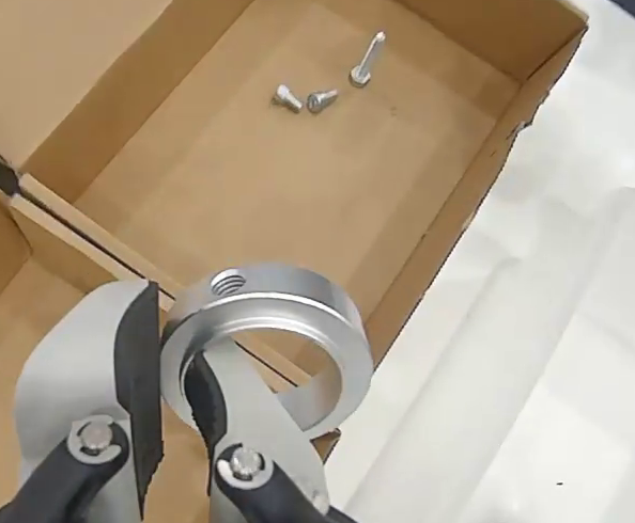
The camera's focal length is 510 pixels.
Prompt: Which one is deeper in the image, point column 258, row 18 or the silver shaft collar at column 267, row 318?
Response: Point column 258, row 18

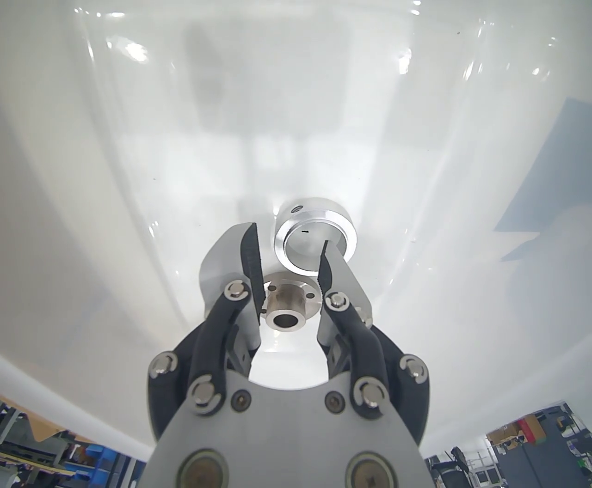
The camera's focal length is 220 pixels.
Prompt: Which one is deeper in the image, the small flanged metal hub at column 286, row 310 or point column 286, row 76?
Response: The small flanged metal hub at column 286, row 310

